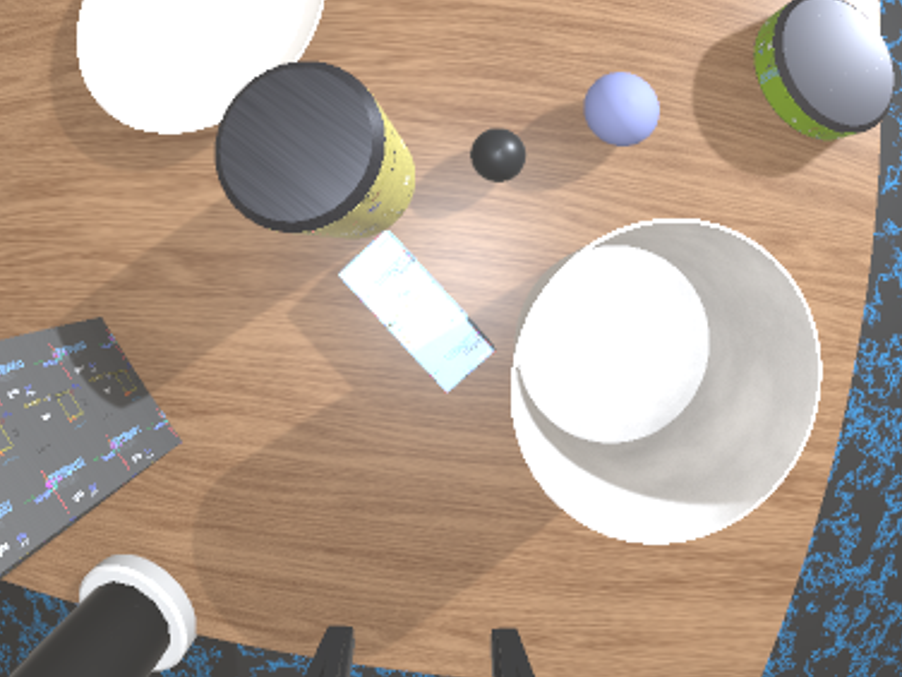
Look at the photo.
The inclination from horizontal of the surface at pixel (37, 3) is 0°.
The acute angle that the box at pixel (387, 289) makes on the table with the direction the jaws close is 48°.
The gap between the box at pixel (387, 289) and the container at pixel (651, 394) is 1.0 cm.
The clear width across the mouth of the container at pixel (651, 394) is 12.7 cm.
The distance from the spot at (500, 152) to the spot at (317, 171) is 11.7 cm.
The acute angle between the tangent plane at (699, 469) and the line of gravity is 4°.
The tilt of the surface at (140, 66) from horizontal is 0°.
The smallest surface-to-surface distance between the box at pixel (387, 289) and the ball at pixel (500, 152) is 5.5 cm.
